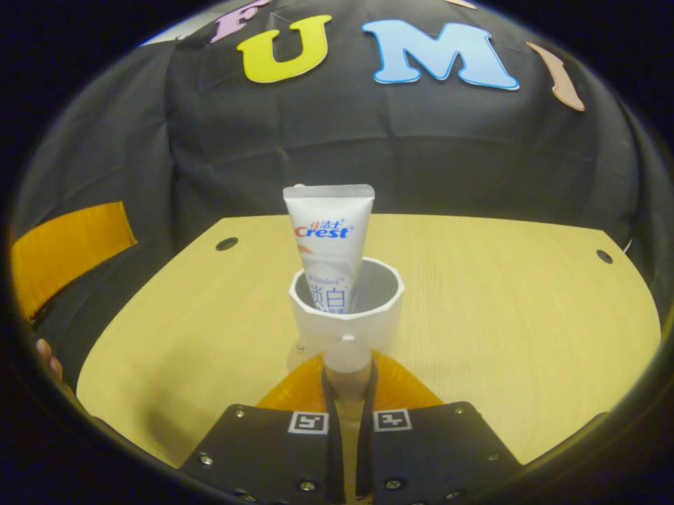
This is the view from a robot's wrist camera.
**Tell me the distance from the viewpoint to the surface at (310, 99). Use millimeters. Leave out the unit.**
473

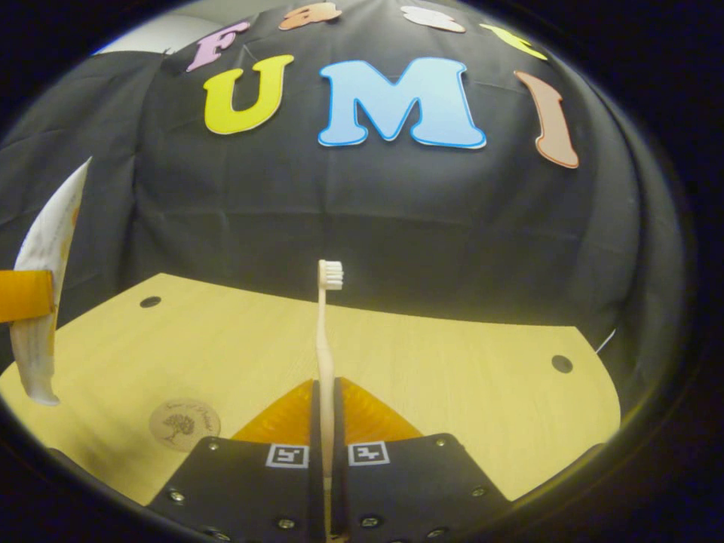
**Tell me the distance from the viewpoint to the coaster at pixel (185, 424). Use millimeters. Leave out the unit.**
155

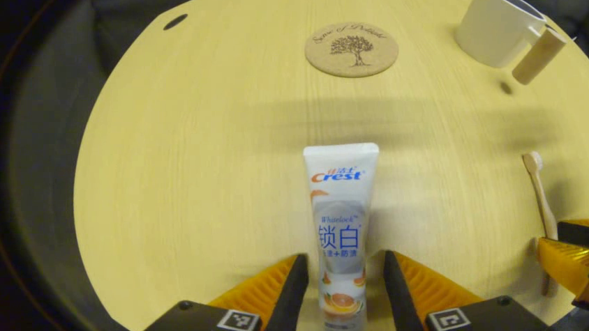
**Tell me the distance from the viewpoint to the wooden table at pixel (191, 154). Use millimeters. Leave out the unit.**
201

